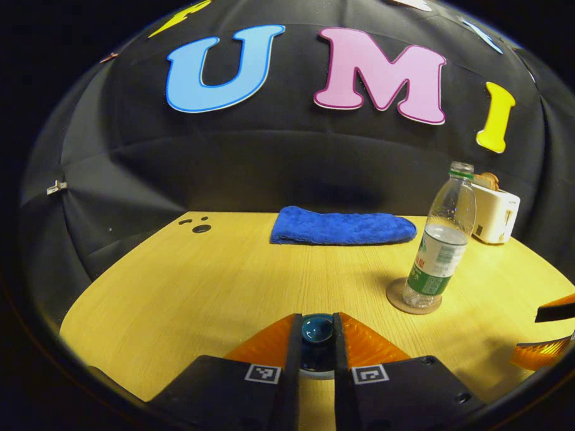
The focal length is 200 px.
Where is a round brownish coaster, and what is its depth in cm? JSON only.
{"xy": [395, 288], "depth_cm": 29.7}
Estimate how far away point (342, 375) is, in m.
0.07
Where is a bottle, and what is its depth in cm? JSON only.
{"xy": [451, 219], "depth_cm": 18.9}
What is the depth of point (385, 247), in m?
0.44
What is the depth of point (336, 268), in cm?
36.2
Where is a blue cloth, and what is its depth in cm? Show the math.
Location: (303, 227)
Opposite edges: (274, 224), (415, 228)
Size in the image = √((415 - 274)² + (228 - 224)²) = 141 px
Actual size ≈ 34.6 cm
Depth = focal length · actual size / size in the image = 200 · 34.6 / 141 = 49.1 cm
